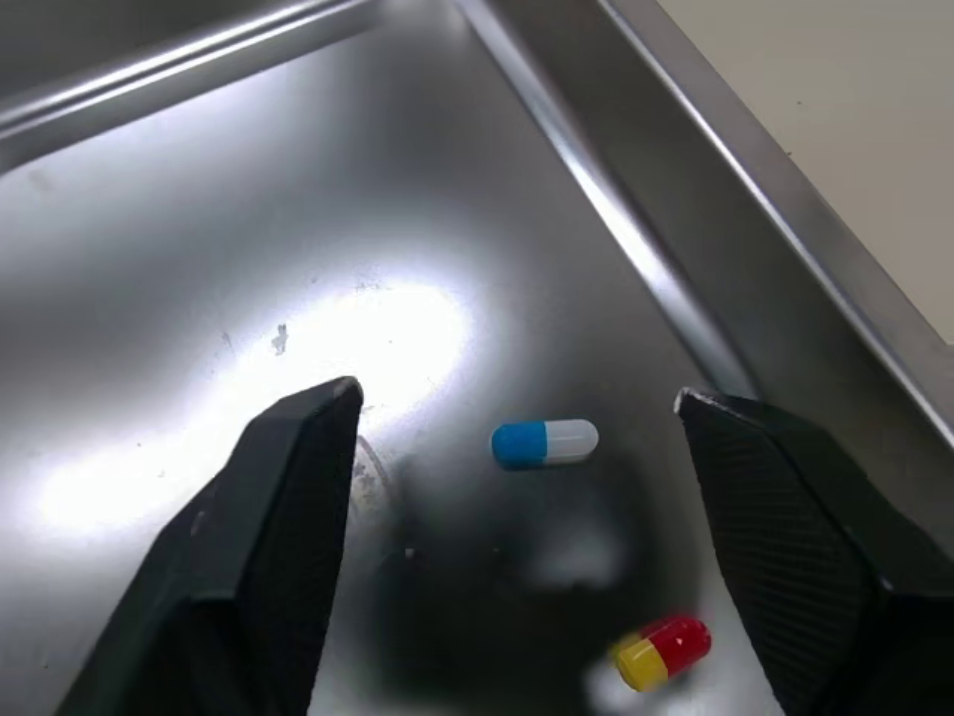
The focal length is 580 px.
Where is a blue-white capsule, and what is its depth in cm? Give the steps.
Position in the image: (544, 442)
Endpoints: (492, 449), (597, 437)
Size in pixels = sqrt((597 - 492)^2 + (449 - 437)^2) = 106 px
Physical size: about 2.3 cm
Depth = focal length * physical size / size in pixels = 580 * 2.3 / 106 = 12.6 cm
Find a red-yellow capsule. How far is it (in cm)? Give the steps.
Position in the image: (659, 651)
Endpoints: (622, 676), (703, 622)
Size in pixels = sqrt((703 - 622)^2 + (676 - 622)^2) = 97 px
Physical size: about 1.8 cm
Depth = focal length * physical size / size in pixels = 580 * 1.8 / 97 = 10.8 cm
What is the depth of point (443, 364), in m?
0.132
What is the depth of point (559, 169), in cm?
15.2
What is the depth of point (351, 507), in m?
0.122
